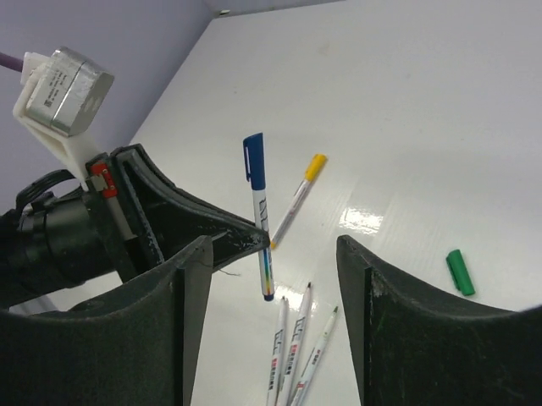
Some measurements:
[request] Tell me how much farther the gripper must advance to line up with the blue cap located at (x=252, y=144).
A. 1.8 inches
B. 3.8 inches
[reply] B.
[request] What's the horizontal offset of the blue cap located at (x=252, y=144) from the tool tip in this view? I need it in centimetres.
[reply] Left 1.5 centimetres.
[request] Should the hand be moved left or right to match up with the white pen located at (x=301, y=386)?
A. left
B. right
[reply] B.
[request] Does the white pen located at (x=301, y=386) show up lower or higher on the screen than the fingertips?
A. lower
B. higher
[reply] A.
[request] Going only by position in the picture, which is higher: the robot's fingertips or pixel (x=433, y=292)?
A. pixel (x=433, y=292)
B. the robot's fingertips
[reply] B.
